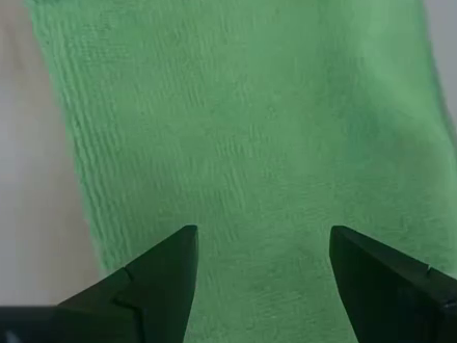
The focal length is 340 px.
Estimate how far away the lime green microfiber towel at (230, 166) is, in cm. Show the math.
Physical size: about 14.7 cm
Edge pixels: (86, 207), (441, 107)
Apparent size = sqrt((441 - 86)^2 + (207 - 107)^2) = 369 px
Depth = focal length * physical size / apparent size = 340 * 14.7 / 369 = 13.5 cm
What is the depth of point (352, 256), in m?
0.09
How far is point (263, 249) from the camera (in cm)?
12.6
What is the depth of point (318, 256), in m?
0.13
